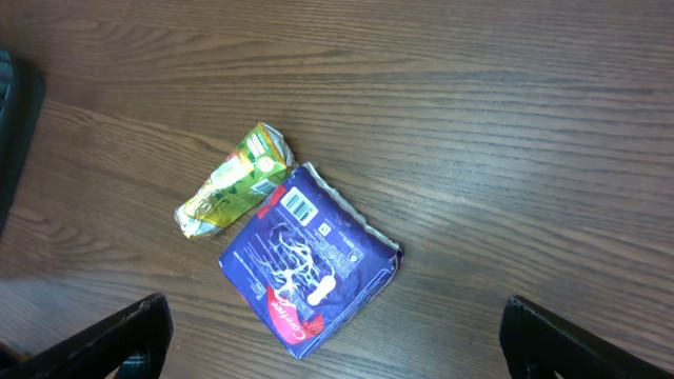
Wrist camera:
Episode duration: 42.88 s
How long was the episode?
42.88 s
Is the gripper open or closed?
The gripper is open.
camera to pixel <315, 232> distance pls
In metres, please. Digits only.
0.289
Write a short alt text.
Two colourful packets lie side by side on a wood-grain surface, with black gripper fingers at the bottom edge.
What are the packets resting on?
The packets are resting on a brown wood-grain surface.
